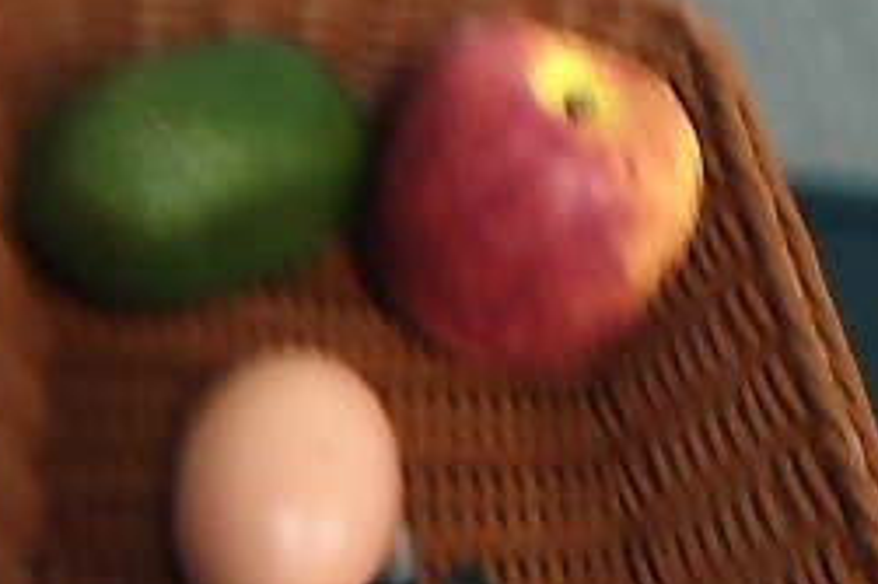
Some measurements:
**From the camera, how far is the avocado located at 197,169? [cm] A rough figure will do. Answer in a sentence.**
The distance between the lens and the avocado located at 197,169 is 32 cm.

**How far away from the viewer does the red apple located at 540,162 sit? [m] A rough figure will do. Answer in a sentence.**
The estimated depth of the red apple located at 540,162 from the camera is 0.33 m.

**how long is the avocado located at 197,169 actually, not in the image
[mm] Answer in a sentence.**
Taking its longest dimension, the avocado located at 197,169 measures about 75 mm.

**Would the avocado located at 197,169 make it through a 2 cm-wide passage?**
no

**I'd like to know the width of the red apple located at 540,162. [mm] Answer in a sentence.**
The width of the red apple located at 540,162 is 68 mm.

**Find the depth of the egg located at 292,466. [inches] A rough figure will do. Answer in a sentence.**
The distance between the lens and the egg located at 292,466 is 12 in.

